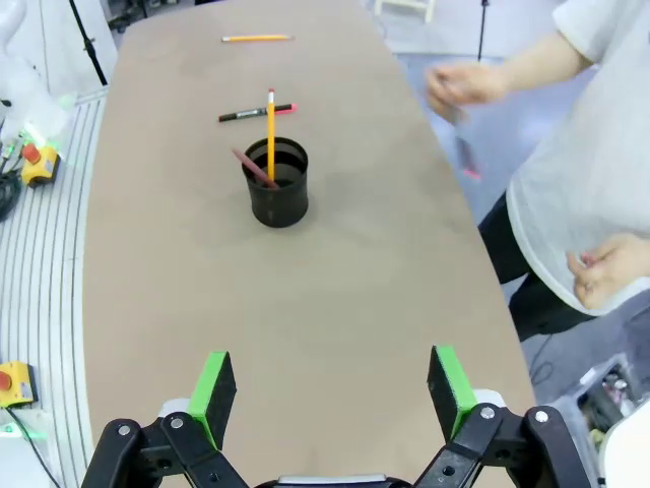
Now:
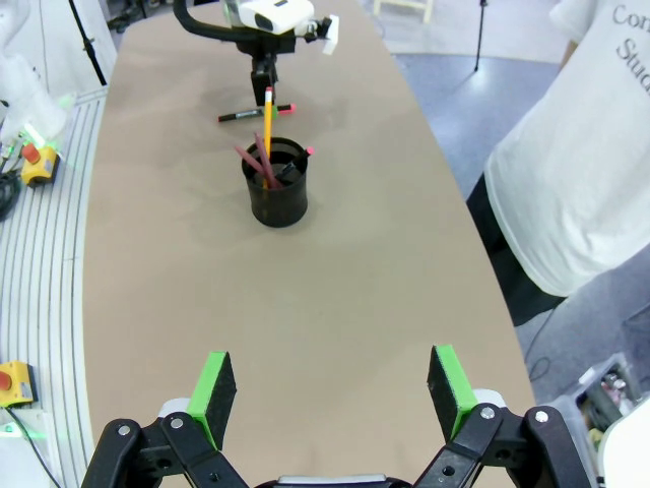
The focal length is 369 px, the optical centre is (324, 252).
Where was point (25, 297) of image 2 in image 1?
[26, 297]
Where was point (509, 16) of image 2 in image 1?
[510, 16]
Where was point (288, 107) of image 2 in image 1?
[289, 106]
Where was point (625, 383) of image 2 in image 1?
[626, 384]
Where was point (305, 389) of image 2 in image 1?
[305, 391]
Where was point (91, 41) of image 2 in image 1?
[92, 40]
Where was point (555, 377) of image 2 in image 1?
[556, 378]
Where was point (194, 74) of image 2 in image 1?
[195, 74]
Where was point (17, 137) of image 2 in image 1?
[18, 137]
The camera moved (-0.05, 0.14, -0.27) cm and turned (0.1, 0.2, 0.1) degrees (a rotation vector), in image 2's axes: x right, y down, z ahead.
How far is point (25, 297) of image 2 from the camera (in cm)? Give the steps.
Match in image 1: (26, 297)
Lens distortion: too large to triangulate
Depth by eye ≈ 57.8 cm
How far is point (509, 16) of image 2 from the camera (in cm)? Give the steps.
Match in image 1: (510, 16)
Lens distortion: too large to triangulate
Depth by eye ≈ 251.9 cm
